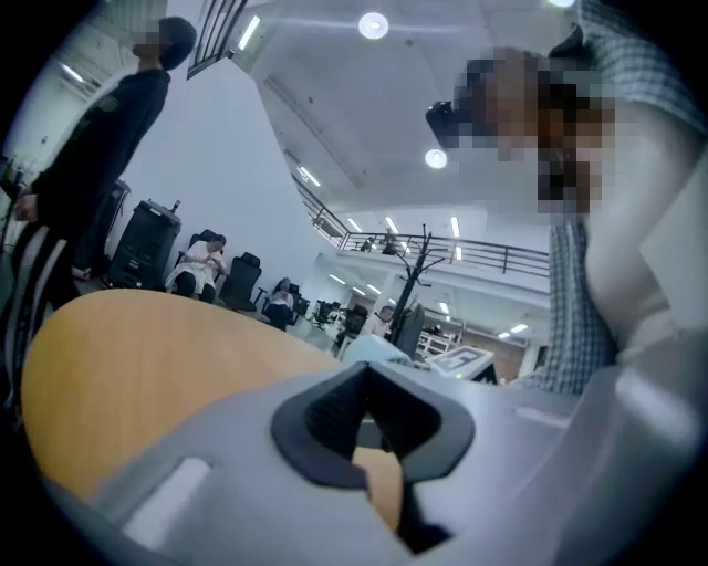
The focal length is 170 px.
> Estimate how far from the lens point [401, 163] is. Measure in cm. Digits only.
403.2
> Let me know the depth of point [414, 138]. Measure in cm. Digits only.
326.5
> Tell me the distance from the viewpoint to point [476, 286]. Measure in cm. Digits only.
259.2
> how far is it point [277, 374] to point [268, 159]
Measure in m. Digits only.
2.861
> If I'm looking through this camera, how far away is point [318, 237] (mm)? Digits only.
3157
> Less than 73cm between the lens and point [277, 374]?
yes
